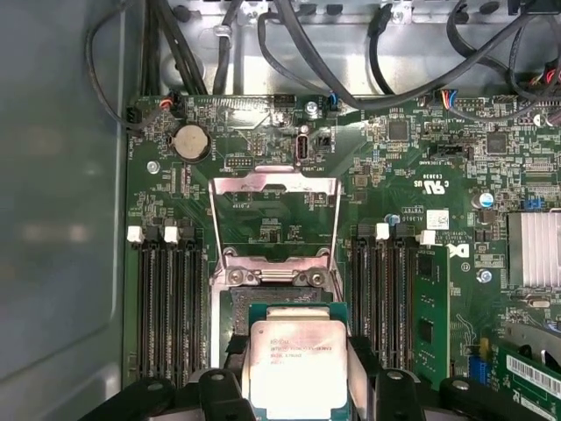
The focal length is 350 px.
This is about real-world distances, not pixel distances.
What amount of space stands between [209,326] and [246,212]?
0.229 ft

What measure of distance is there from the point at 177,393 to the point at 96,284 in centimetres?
10.0

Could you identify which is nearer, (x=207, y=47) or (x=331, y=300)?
(x=331, y=300)

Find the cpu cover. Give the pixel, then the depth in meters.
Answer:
[273,177], 0.205 meters

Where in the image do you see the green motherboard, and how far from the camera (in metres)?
[394,167], 0.205 metres

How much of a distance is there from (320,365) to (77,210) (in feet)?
0.439

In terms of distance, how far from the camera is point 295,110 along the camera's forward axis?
0.684 feet

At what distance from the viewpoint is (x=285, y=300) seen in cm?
19.8

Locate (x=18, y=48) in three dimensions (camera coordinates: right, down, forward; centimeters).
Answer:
(-9.5, -6.1, 12.6)

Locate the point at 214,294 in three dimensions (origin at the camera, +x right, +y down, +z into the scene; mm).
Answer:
(-37, 46, 201)

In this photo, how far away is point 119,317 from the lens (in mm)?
202

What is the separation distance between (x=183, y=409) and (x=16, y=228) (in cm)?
9.0

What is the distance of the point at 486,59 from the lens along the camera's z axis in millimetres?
198

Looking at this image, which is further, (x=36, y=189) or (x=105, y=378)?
(x=105, y=378)

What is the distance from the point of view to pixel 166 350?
0.660 feet

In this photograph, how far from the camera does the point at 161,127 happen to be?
0.209m

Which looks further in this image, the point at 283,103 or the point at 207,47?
the point at 207,47

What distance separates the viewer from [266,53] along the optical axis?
15.8 cm

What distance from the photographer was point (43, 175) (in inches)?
5.52
